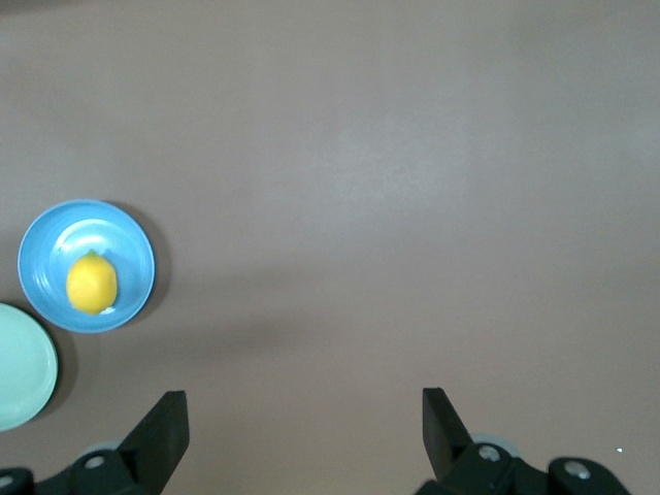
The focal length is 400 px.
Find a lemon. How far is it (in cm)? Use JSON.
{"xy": [93, 275], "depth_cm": 55.5}
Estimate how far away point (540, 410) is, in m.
0.653
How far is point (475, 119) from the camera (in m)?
0.613
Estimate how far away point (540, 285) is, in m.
0.637
